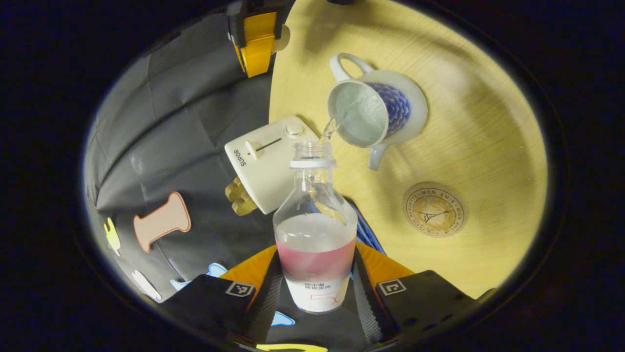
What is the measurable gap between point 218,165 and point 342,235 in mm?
477

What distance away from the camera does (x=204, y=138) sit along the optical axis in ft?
1.368

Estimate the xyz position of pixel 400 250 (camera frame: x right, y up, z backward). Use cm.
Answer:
(20.4, -19.1, -29.2)

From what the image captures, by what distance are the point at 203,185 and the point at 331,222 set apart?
0.480 metres

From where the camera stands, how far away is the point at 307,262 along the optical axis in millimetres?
87

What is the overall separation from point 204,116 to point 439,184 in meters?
0.667

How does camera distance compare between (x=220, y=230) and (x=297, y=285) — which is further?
(x=220, y=230)

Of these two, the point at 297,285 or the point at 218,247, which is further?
the point at 218,247

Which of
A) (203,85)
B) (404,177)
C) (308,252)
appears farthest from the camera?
(203,85)

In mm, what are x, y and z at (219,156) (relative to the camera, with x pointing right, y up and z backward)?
(-302, 83, -432)

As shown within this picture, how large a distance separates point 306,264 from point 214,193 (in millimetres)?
465

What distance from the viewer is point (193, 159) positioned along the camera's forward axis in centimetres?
39.7

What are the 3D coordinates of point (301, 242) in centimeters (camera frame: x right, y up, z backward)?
(-0.8, -4.4, -8.7)

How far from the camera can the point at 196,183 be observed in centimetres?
39.5

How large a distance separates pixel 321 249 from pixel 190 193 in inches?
19.78

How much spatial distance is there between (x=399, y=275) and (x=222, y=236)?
533mm

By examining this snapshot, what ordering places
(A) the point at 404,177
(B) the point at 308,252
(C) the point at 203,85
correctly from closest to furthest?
(B) the point at 308,252 → (A) the point at 404,177 → (C) the point at 203,85

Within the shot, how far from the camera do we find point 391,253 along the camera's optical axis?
1.072 feet

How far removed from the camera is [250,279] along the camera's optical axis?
0.074 metres

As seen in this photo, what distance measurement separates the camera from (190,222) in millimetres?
389

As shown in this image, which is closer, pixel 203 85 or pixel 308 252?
pixel 308 252

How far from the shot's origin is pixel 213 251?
40.5 cm

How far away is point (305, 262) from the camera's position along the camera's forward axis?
0.087m
